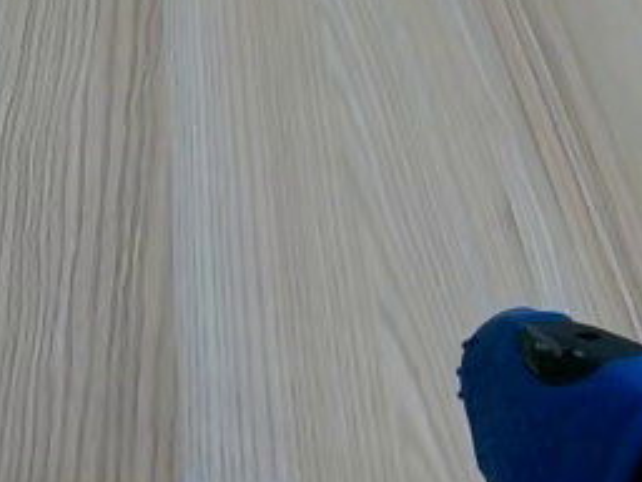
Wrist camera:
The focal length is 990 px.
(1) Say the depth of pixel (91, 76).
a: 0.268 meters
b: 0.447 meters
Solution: b
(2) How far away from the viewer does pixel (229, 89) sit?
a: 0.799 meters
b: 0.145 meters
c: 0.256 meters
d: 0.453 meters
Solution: d
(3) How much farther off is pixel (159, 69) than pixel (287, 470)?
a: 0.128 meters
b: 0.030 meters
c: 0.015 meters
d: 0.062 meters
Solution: a
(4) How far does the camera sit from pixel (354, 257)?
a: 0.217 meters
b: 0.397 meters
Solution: b
